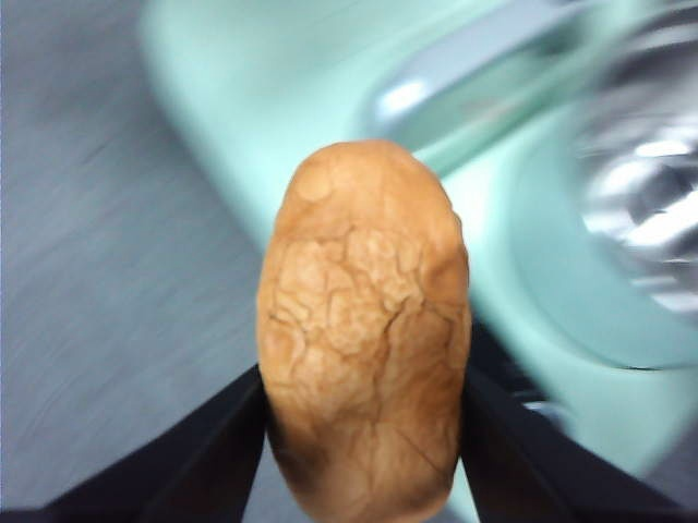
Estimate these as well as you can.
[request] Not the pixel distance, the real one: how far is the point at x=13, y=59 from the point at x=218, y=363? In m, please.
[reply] 0.265 m
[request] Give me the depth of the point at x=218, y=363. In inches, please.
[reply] 11.5 in
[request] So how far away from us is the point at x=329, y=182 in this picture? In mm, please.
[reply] 115 mm
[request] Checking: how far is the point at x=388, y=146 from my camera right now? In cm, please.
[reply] 12.1 cm
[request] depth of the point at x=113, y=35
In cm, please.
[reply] 36.0 cm
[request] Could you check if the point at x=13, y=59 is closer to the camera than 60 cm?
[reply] yes
